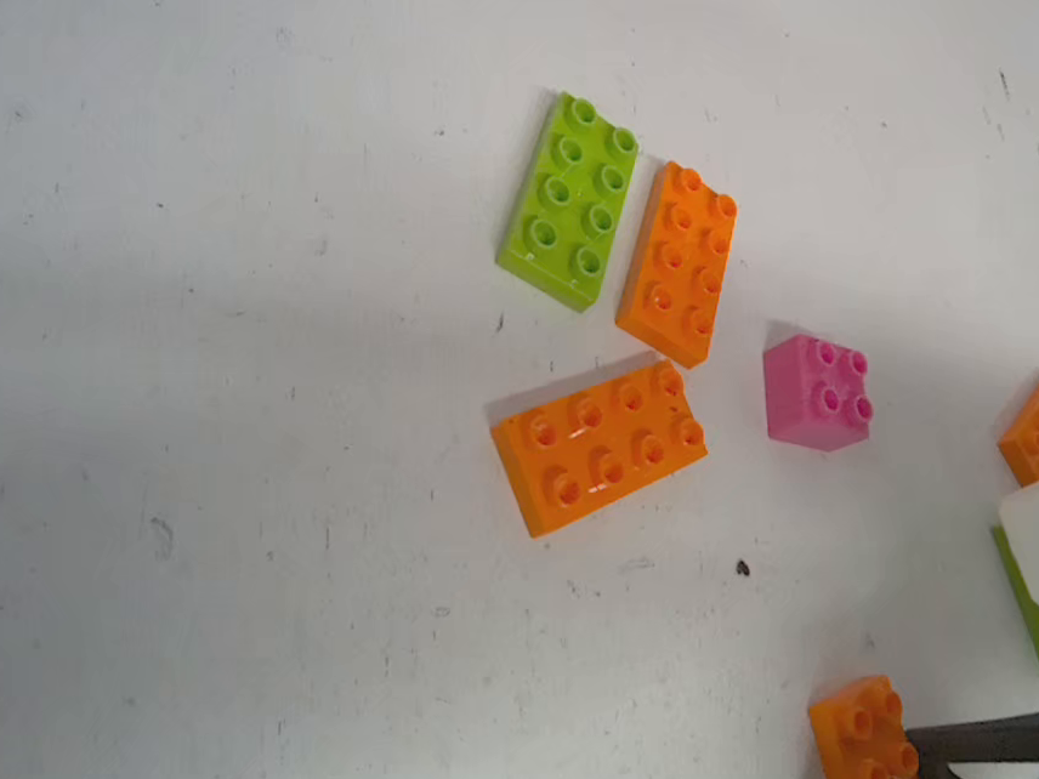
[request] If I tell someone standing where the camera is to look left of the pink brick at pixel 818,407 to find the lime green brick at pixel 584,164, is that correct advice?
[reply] Yes.
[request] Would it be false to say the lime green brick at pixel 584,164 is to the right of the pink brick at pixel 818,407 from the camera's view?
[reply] Yes.
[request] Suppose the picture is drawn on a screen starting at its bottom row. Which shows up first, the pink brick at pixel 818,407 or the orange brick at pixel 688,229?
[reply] The pink brick.
